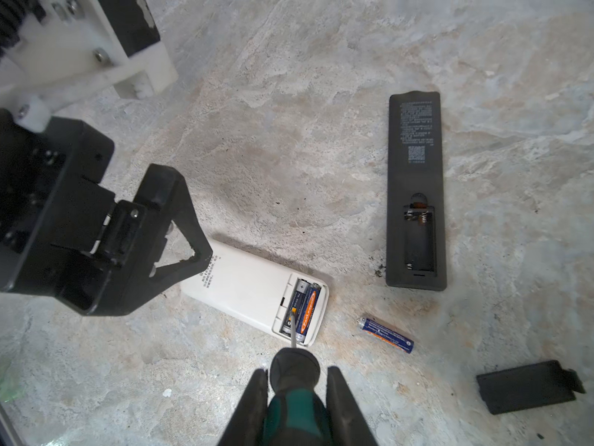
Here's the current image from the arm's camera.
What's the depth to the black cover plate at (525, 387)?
The z-distance from the camera to the black cover plate at (525, 387) is 0.172 meters.

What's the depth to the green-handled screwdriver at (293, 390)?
The z-distance from the camera to the green-handled screwdriver at (293, 390) is 0.073 meters.

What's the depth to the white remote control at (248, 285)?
The z-distance from the camera to the white remote control at (248, 285) is 0.216 meters.

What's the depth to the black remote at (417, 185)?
The z-distance from the camera to the black remote at (417, 185) is 0.221 meters.

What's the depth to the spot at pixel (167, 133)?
The z-distance from the camera to the spot at pixel (167, 133) is 0.316 meters.

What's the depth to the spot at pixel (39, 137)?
The z-distance from the camera to the spot at pixel (39, 137) is 0.105 meters.

